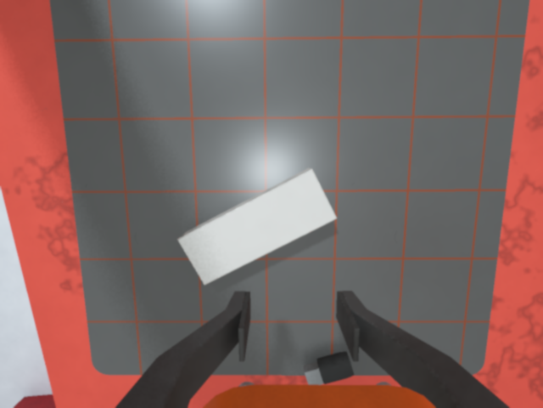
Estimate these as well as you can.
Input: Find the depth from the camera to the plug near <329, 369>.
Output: 24.7 cm
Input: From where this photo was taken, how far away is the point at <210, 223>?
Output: 21.9 cm
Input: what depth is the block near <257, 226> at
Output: 21.9 cm
